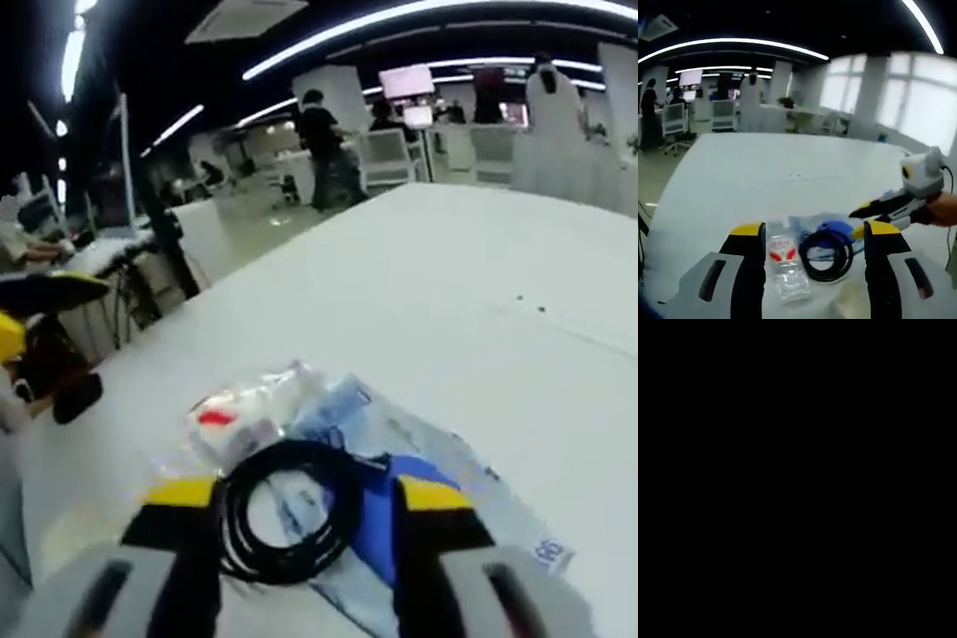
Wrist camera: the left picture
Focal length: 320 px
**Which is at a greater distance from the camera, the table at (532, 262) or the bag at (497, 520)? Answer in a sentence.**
My answer is the table.

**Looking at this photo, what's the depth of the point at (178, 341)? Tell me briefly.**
About 16.8 inches.

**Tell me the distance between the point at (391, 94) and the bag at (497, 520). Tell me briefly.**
145.4 inches

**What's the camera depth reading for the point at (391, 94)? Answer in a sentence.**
That's 107.1 inches.

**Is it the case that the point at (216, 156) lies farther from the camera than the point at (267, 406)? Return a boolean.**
true

